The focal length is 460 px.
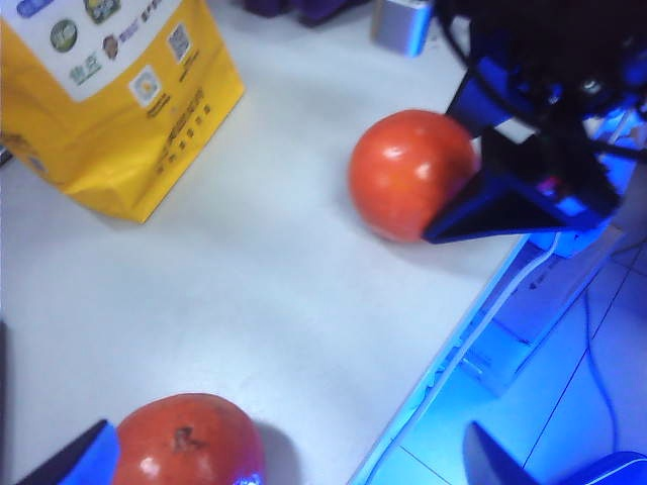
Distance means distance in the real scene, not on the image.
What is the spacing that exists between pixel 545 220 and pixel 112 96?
24.5 centimetres

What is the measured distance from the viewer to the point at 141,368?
11.28 inches

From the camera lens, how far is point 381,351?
0.265m

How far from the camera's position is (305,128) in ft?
1.207

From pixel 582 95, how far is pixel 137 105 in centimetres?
24.5

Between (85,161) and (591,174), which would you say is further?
(85,161)

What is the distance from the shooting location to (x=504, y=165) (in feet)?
0.601

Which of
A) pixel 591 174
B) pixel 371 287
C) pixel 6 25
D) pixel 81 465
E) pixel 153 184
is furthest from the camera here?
pixel 153 184

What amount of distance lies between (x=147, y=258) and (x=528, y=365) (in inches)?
30.90

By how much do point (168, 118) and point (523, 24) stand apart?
0.227 m

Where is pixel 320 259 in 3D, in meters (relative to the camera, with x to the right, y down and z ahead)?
(-0.007, 0.010, 0.303)

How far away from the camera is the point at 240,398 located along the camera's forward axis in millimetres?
266

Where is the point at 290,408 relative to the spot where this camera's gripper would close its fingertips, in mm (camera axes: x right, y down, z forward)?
(-14, 55, 163)

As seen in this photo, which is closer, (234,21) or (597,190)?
(597,190)

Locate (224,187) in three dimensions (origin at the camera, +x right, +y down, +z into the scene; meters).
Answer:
(-0.082, -0.043, 0.351)

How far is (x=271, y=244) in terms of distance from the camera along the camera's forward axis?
0.317 meters

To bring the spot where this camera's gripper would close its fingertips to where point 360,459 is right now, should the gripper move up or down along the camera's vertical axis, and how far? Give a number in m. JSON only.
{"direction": "down", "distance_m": 0.074}

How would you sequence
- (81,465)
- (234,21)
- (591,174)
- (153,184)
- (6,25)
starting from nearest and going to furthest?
(81,465)
(591,174)
(6,25)
(153,184)
(234,21)

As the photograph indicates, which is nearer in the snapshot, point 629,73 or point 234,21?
point 629,73

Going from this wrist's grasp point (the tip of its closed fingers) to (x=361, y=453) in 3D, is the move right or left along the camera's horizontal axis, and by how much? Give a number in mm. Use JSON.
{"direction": "right", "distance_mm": 25}

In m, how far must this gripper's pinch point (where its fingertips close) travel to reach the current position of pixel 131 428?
0.136

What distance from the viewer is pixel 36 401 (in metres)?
0.288

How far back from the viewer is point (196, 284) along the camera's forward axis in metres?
0.311

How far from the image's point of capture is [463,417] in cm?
86.0

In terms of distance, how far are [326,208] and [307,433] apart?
0.487 feet

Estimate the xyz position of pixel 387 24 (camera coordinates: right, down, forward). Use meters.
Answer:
(0.025, -0.100, 0.210)

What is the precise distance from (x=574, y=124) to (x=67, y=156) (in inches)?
11.04
